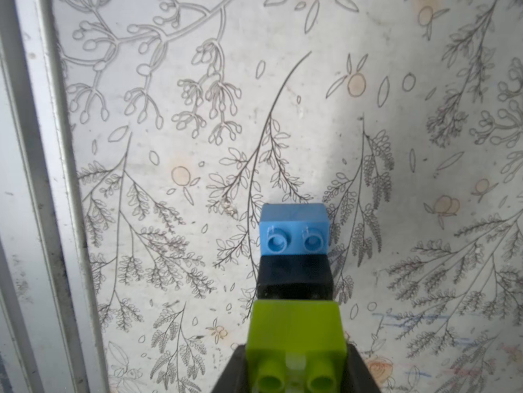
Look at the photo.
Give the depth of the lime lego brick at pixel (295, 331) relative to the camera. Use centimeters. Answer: About 9.0 cm
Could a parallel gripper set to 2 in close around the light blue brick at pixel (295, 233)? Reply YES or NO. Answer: YES
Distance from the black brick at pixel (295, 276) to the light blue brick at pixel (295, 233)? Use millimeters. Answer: About 18 mm
